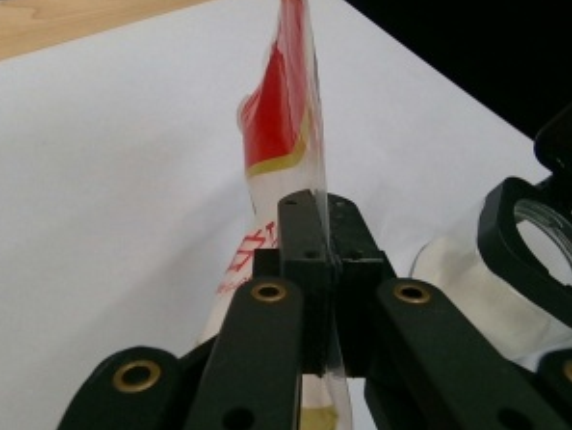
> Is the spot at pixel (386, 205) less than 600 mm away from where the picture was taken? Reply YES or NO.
YES
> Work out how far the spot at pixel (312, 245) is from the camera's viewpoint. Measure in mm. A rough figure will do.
88 mm
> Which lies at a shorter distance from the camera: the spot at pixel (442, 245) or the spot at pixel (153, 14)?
The spot at pixel (442, 245)
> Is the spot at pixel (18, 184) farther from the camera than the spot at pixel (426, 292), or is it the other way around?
The spot at pixel (18, 184)
